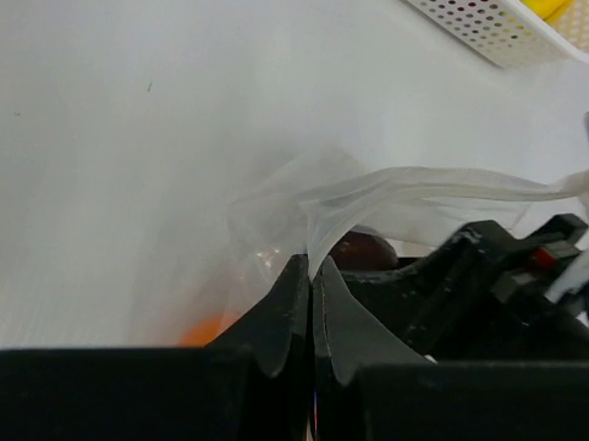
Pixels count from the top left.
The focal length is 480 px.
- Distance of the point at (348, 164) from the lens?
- That's 0.367 m.
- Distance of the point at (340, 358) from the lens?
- That's 0.073 m.
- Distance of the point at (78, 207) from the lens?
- That's 0.267 m.
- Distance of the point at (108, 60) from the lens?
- That's 0.282 m.
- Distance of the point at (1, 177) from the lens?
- That's 0.249 m.
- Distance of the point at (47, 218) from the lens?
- That's 0.258 m.
